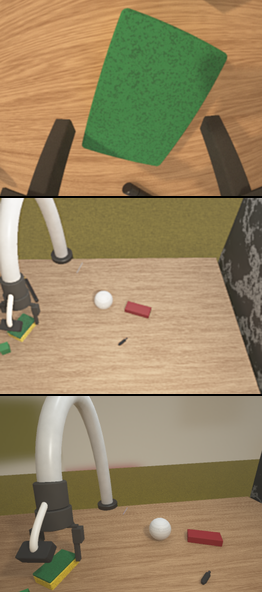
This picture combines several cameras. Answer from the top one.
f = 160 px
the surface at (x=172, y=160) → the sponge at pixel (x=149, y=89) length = 0.100 m.
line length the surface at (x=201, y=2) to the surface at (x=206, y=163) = 0.154 m.
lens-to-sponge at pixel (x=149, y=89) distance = 0.076 m.
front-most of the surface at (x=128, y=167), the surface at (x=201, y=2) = The surface at (x=201, y=2).
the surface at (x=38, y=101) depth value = 0.114 m.
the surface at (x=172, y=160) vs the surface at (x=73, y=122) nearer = The surface at (x=73, y=122).
